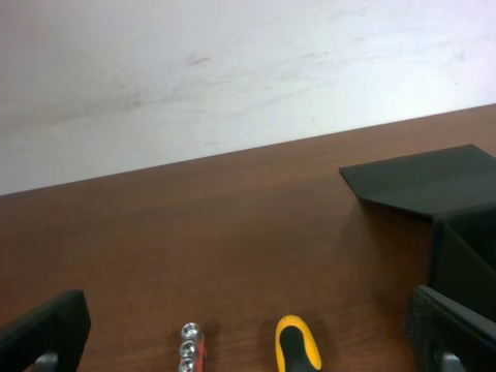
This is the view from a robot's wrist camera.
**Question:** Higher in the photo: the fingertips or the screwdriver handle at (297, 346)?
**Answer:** The fingertips.

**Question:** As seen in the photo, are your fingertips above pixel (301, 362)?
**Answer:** Yes.

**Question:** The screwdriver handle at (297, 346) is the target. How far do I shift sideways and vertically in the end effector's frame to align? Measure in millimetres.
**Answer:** 34 mm right, 132 mm down.

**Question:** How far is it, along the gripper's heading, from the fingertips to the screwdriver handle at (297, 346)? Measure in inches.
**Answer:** Approx. 3.6 in.

